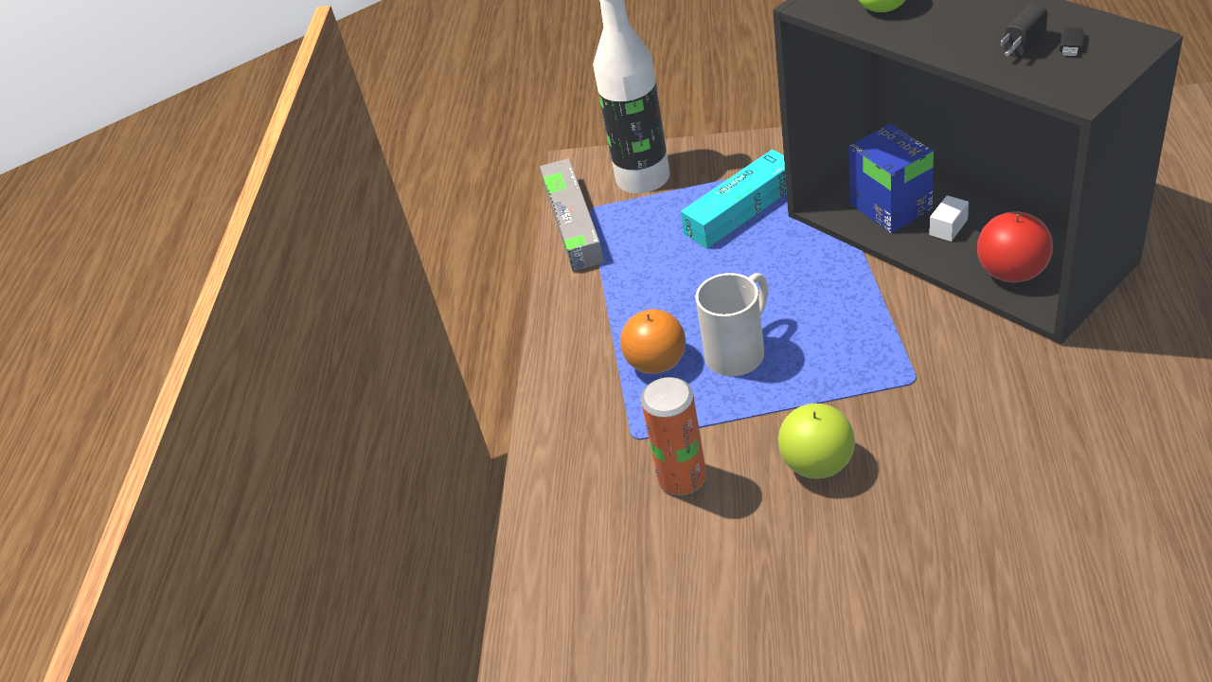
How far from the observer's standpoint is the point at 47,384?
2.69 m

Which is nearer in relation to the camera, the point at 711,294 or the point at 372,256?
the point at 711,294

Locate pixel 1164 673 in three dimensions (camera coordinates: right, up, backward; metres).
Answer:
(0.491, -0.292, -1.093)

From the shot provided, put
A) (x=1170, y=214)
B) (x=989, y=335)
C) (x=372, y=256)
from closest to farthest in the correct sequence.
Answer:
(x=989, y=335)
(x=1170, y=214)
(x=372, y=256)

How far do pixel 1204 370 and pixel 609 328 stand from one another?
664mm

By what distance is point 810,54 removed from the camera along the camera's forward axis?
4.814 ft

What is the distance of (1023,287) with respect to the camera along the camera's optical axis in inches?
56.47

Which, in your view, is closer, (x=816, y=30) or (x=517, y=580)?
(x=517, y=580)

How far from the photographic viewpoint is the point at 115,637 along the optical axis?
3.369ft

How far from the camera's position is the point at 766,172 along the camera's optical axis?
63.40 inches

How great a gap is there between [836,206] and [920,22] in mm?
312

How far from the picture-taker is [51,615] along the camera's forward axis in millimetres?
2238

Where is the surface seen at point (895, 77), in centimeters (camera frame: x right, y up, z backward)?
(36.3, 33.1, -155.8)

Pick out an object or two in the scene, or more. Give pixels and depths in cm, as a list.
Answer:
- box (736,200): 158.1 cm

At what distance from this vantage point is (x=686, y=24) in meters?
3.30

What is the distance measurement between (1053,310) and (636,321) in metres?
0.47

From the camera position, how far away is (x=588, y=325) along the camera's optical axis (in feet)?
5.00

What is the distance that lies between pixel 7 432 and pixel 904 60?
2096 millimetres
